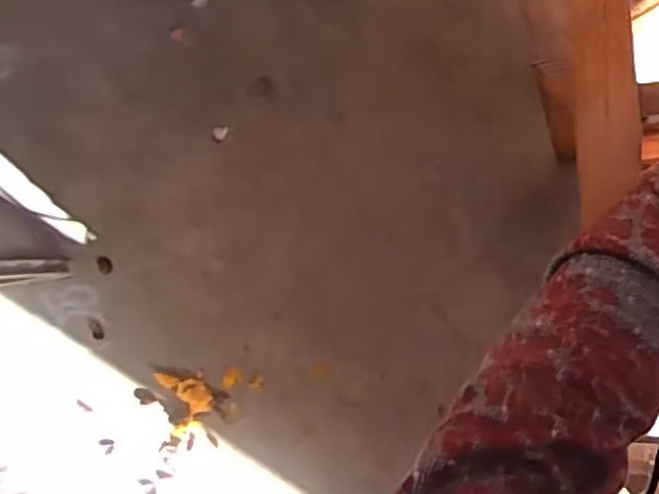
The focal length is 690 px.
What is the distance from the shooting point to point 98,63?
3.741 feet

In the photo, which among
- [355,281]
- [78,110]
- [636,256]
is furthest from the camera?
[78,110]

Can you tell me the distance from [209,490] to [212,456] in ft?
0.229

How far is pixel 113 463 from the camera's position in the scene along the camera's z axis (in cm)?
114.5

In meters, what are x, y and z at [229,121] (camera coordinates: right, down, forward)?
(-0.123, -0.173, 1.037)

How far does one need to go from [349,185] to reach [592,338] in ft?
2.241

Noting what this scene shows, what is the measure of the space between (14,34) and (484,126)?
713 millimetres

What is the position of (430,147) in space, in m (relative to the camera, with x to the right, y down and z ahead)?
(0.142, -0.134, 0.935)

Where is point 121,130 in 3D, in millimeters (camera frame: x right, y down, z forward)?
(-283, -168, 1136)

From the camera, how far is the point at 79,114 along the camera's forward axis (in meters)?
1.151

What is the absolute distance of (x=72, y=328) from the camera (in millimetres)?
1162

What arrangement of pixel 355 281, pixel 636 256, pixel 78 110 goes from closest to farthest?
pixel 636 256 → pixel 355 281 → pixel 78 110

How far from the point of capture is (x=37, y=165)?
1180 mm

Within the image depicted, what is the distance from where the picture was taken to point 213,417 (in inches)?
42.09

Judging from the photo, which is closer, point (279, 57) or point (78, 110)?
point (279, 57)

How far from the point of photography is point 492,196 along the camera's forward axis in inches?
34.21

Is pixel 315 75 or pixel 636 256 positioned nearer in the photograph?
pixel 636 256

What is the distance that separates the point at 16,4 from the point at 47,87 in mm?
126

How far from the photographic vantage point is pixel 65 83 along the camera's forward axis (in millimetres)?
1168

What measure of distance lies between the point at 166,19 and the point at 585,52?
77.3 centimetres

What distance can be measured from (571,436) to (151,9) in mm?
940

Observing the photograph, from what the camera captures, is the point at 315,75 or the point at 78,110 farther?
the point at 78,110

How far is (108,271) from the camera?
3.729ft
